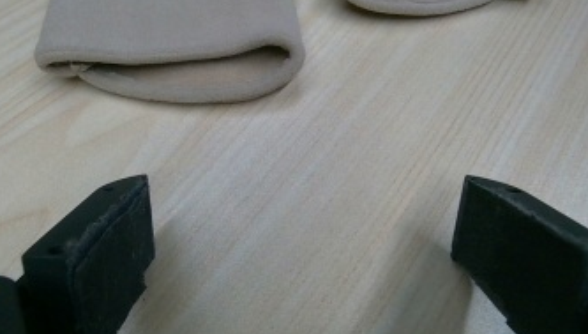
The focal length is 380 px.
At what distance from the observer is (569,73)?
14.1cm

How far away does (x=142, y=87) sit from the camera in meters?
0.12

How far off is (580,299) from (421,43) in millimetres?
106

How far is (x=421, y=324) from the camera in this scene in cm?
9.8

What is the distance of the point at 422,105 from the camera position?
0.431 ft

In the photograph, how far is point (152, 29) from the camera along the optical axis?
5.22 inches

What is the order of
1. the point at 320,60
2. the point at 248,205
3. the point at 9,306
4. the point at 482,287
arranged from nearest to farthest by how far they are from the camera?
1. the point at 9,306
2. the point at 482,287
3. the point at 248,205
4. the point at 320,60

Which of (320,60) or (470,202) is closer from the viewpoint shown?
(470,202)

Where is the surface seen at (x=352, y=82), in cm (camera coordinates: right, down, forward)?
(2.0, -2.9, 13.5)

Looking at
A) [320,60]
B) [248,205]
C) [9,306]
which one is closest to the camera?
[9,306]

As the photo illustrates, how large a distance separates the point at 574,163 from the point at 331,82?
0.262 feet

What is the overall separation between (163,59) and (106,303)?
86 mm

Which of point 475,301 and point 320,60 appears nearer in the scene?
point 475,301

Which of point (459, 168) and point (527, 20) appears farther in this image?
point (527, 20)

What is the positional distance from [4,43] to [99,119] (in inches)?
2.14

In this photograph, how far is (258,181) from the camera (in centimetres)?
11.5

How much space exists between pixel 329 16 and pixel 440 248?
0.309 feet

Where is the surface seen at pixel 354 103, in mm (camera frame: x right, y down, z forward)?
(20, -21, 130)

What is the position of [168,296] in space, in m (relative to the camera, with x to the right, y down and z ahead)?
(-0.033, 0.034, 0.097)

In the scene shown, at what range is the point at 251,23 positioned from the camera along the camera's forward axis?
0.13 m

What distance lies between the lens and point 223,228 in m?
0.11

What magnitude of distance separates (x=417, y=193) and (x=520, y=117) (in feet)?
0.16

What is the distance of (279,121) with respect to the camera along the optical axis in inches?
4.93
